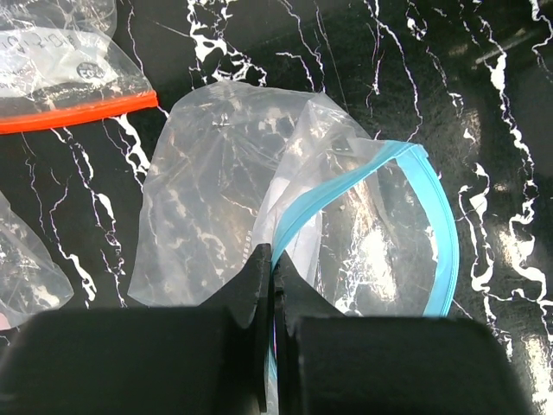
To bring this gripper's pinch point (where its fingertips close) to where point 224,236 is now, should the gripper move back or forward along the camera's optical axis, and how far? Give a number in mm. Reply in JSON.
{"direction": "forward", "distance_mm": 174}

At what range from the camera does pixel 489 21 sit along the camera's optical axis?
26.9cm

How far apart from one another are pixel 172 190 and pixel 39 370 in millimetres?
299

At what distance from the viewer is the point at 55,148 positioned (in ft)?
1.041

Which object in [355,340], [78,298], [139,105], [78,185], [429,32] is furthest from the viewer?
[78,298]

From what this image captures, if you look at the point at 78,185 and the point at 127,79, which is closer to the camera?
the point at 127,79

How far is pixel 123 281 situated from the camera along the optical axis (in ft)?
1.121

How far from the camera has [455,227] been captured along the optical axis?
0.984 feet

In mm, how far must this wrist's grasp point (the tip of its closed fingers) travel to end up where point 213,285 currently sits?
204

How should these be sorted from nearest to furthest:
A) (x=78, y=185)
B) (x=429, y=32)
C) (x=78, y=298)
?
(x=429, y=32) → (x=78, y=185) → (x=78, y=298)

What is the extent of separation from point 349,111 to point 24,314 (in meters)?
0.333

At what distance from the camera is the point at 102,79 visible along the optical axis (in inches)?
11.33

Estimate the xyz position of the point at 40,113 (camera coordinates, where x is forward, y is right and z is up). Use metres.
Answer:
(0.300, -0.214, 0.087)

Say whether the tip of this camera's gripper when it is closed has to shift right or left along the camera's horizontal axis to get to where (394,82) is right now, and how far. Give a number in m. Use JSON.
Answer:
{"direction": "right", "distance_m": 0.101}

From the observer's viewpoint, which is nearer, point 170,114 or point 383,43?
point 383,43

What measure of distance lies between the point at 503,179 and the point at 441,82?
101 mm

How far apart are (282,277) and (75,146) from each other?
29.5 cm

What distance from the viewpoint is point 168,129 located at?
0.306 meters

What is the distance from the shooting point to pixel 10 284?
27.7 cm

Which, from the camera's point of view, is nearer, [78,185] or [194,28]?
[194,28]

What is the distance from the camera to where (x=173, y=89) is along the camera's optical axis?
0.977 feet

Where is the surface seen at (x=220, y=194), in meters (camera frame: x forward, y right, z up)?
(0.315, -0.053, 0.015)

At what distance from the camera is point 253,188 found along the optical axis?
0.312 m

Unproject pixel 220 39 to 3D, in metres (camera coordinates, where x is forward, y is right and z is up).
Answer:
(0.286, -0.049, 0.146)

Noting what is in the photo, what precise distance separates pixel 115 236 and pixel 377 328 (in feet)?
1.126

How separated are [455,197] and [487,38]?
0.132 metres

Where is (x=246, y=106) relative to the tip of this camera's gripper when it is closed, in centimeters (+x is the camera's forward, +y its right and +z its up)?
(14.7, -2.5, 11.1)
